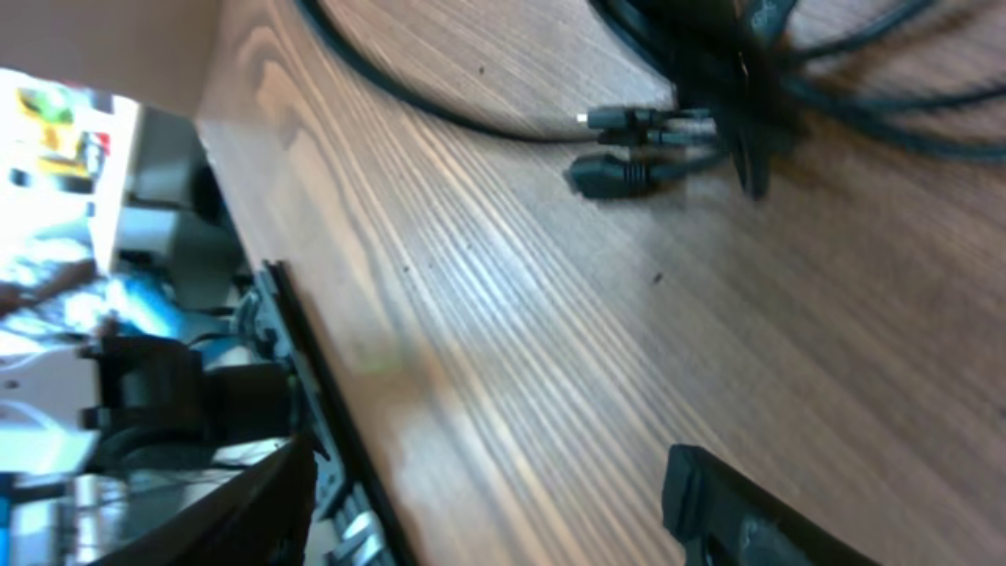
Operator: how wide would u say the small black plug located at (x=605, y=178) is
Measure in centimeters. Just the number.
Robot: 1.9
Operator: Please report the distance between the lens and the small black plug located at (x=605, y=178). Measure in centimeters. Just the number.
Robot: 23.0
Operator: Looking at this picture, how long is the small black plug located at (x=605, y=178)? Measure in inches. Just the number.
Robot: 1.5
